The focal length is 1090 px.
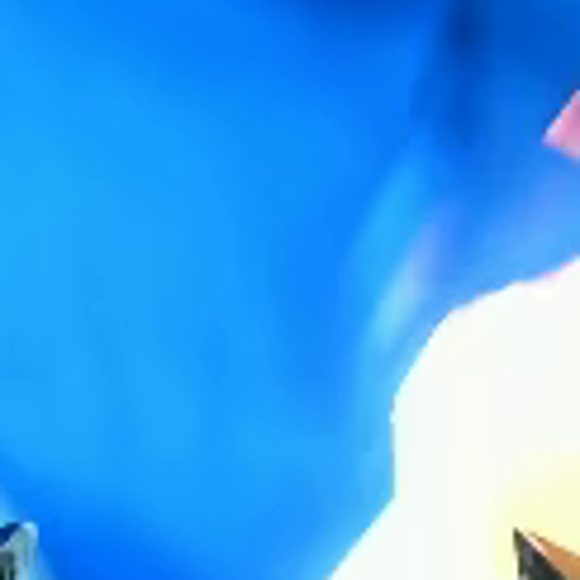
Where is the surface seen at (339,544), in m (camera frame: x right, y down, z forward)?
(0.013, 0.066, 0.280)

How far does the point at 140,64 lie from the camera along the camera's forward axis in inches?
9.92

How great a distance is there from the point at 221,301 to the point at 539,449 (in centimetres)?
8.6

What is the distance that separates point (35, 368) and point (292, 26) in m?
0.10

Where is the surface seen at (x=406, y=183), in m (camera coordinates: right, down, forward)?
(0.026, -0.024, 0.254)

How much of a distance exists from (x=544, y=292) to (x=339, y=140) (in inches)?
2.32

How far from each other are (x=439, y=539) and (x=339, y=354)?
5.7 centimetres

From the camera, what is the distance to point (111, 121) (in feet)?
0.84

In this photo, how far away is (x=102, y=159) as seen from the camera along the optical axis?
25.8cm

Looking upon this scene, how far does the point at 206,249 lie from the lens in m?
0.26

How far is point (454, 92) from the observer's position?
24.8cm

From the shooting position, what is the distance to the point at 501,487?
0.27m

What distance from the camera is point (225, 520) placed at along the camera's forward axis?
0.28 meters

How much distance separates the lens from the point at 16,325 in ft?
0.88

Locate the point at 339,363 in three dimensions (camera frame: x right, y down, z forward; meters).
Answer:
(0.012, 0.018, 0.266)

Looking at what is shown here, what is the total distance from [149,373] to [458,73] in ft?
0.33

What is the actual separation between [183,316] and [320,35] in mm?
72

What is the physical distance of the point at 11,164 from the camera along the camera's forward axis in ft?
0.85
